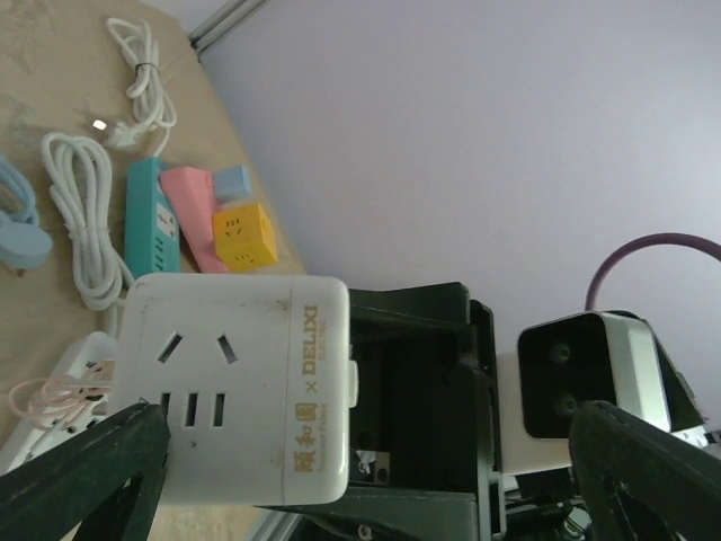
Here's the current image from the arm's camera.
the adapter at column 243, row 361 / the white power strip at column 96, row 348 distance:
307 millimeters
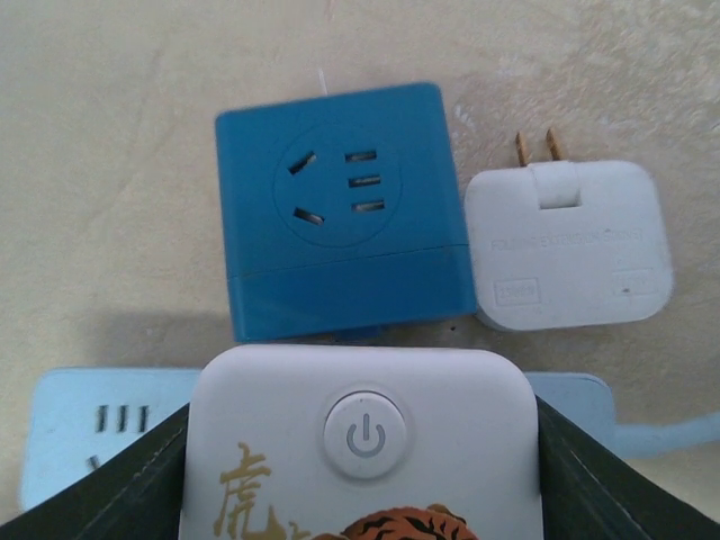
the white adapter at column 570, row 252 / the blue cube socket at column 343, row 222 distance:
83 millimeters
